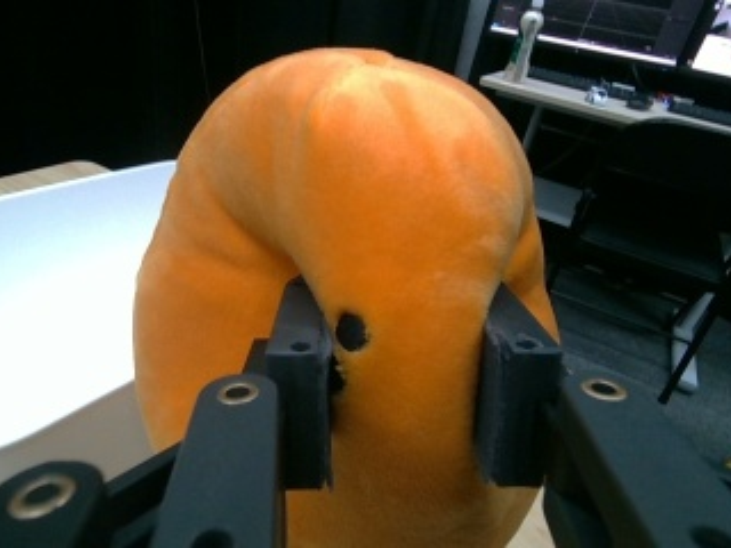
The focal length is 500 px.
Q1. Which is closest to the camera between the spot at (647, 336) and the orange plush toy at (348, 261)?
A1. The nearer one is the orange plush toy at (348, 261).

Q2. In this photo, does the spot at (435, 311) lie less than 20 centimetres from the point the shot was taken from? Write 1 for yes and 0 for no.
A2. 1

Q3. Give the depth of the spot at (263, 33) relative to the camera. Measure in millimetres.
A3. The spot at (263, 33) sits about 1539 millimetres away.

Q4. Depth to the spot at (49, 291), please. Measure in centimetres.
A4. Looks like 33.3 centimetres.

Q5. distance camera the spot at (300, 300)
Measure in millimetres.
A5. The spot at (300, 300) sits about 87 millimetres away.

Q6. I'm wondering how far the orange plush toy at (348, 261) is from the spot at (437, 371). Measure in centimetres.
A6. Roughly 2.2 centimetres in a straight line.

